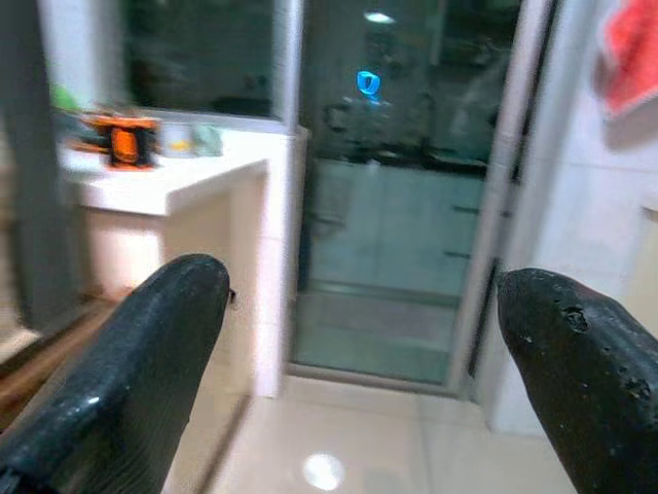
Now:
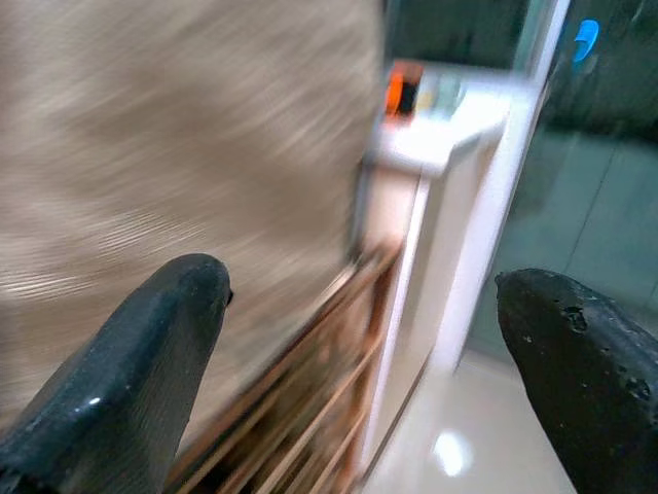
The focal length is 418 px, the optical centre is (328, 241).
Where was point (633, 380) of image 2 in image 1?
on the gripper
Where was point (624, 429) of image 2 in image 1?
on the gripper
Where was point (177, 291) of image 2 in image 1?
on the gripper
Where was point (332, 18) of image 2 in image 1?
out of view
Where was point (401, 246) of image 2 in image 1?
hidden
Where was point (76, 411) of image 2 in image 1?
on the gripper
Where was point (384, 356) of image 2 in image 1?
hidden
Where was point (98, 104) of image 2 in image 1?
out of view
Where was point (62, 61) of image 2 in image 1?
out of view
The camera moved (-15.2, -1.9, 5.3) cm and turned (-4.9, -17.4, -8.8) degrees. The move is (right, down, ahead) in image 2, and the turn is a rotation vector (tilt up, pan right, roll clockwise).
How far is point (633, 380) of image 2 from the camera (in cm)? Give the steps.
Match in image 1: it moves with the camera, so can't triangulate
Depth ~ 6.3 cm
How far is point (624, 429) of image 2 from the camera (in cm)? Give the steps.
Match in image 1: it moves with the camera, so can't triangulate
Depth ~ 6.4 cm
